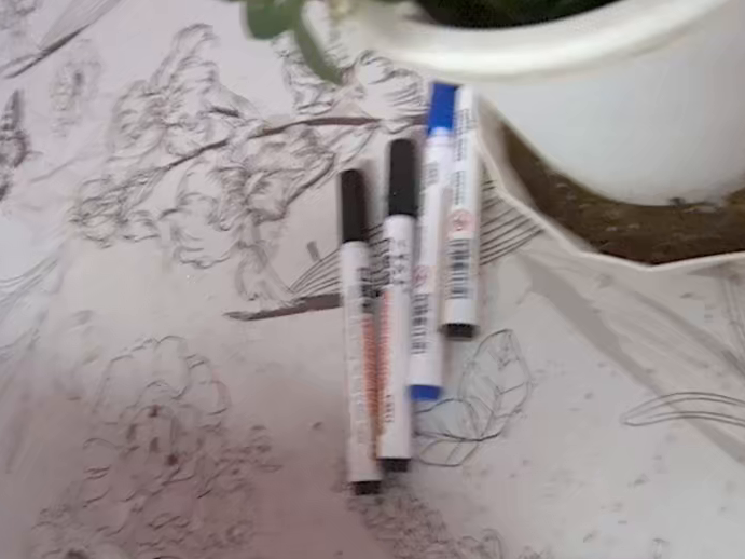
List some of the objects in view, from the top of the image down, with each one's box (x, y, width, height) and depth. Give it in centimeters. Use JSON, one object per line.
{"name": "white marker", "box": [409, 83, 48, 320], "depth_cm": 29.7}
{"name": "white marker", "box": [443, 87, 39, 252], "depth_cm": 29.9}
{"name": "white marker", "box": [377, 138, 40, 334], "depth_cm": 29.7}
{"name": "white marker", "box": [339, 168, 42, 326], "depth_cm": 30.4}

